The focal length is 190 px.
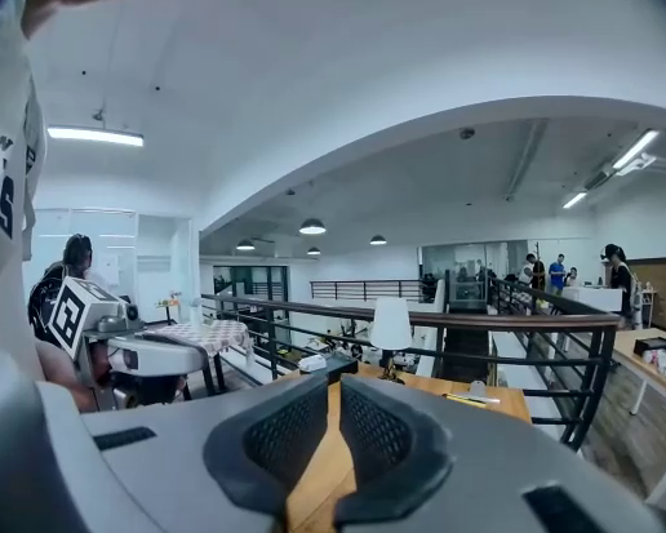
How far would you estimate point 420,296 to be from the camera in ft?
20.112

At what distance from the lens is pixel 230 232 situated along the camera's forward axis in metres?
5.812

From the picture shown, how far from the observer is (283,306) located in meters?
1.733

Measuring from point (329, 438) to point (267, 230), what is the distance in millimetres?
6626

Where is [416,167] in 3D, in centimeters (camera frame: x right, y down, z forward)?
(172.9, -211.4, 370.1)

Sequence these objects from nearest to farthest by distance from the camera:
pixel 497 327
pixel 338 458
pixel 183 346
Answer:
1. pixel 183 346
2. pixel 338 458
3. pixel 497 327

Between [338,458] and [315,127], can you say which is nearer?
[338,458]

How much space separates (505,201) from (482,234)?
1134mm

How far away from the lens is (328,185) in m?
4.487

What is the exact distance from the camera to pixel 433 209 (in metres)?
5.288

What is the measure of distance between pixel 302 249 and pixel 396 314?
675.6 cm

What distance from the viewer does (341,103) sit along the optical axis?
4.433 ft

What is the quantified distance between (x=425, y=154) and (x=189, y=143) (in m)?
4.269

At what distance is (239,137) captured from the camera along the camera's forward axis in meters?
2.400

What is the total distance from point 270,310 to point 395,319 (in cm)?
156.0

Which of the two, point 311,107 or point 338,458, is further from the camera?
point 311,107

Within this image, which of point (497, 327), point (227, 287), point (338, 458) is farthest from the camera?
point (227, 287)

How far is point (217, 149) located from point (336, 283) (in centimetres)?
597.7

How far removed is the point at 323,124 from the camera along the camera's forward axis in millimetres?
1455

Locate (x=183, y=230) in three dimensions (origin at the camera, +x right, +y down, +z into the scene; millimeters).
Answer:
(-2894, -742, 3267)

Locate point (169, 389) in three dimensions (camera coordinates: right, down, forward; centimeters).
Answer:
(-19.3, 13.9, 16.3)

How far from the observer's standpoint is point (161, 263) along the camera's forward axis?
3.922 m
